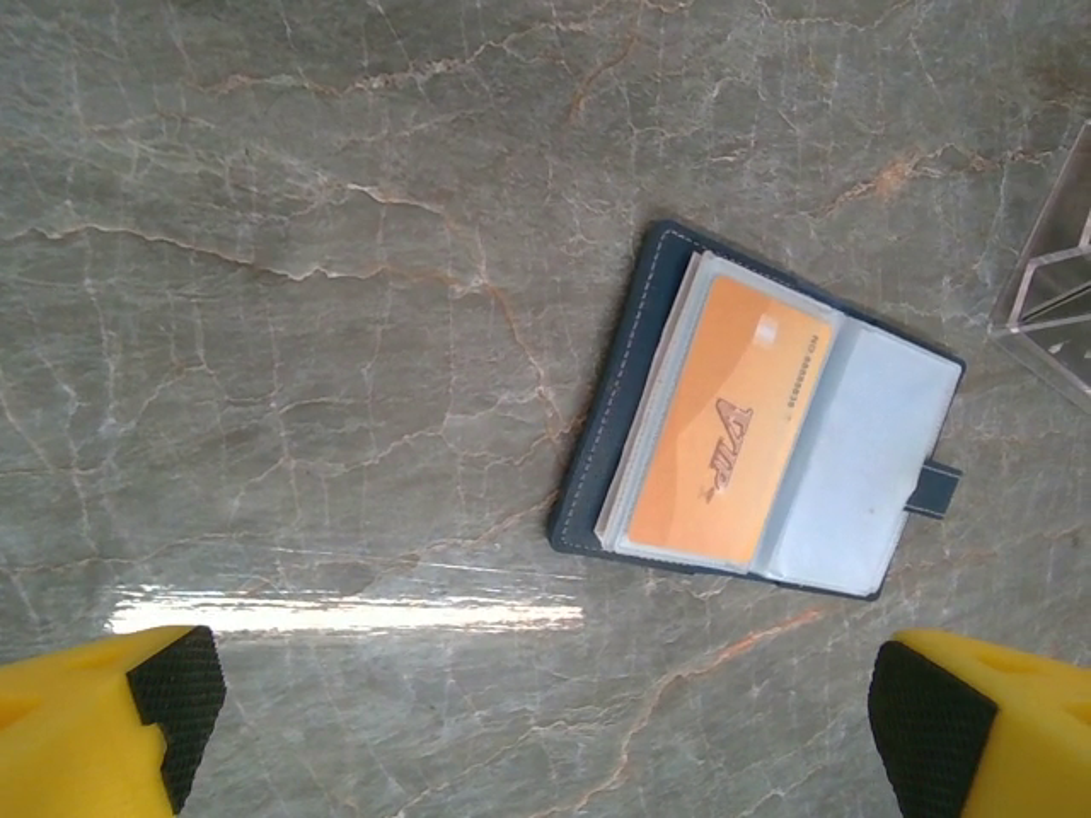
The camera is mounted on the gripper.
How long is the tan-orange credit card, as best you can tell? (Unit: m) Approximately 0.086 metres
